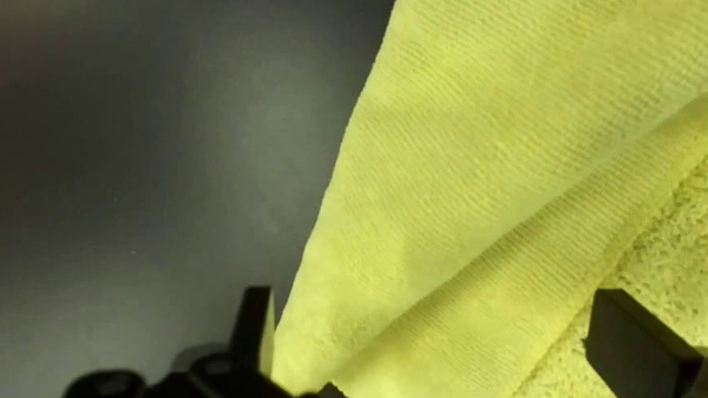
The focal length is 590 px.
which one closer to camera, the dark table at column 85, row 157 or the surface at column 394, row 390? I'd say the surface at column 394, row 390.
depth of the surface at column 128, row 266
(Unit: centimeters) The camera is 29.7 centimeters from the surface at column 128, row 266.
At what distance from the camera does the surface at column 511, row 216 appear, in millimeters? The depth is 168 millimeters.
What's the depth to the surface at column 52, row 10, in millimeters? It's 277 millimeters away.
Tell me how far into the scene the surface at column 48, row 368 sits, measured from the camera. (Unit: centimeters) I'd say 36.3 centimeters.
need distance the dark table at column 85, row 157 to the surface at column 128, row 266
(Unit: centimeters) That's roughly 5.9 centimeters.
